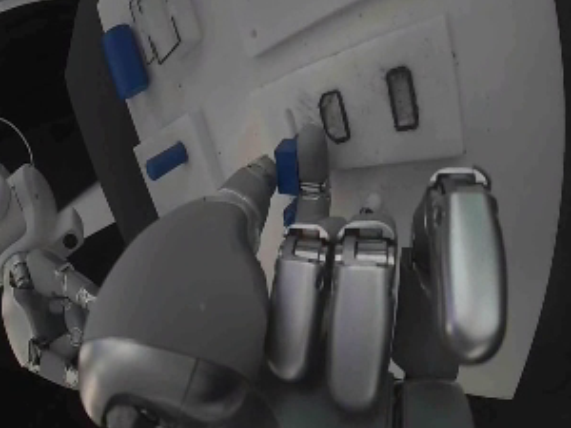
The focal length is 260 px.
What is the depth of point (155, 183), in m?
0.296
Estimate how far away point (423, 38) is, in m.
0.086
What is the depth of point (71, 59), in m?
0.438
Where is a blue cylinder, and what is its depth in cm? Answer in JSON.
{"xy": [124, 61], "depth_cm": 22.2}
